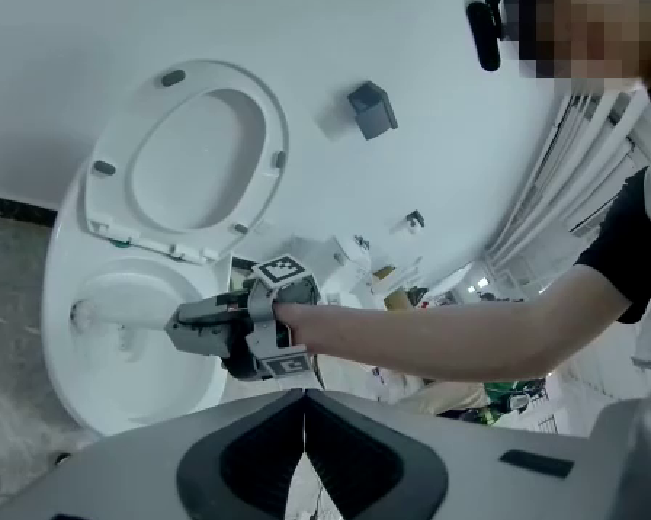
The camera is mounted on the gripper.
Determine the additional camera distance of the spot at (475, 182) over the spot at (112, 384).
132.8 cm
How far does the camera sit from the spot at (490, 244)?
371.7 cm
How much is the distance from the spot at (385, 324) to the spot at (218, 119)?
45.8 cm
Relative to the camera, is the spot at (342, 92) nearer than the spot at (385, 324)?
No
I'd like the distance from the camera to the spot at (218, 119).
36.2 cm
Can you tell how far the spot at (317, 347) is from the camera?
24.9 cm
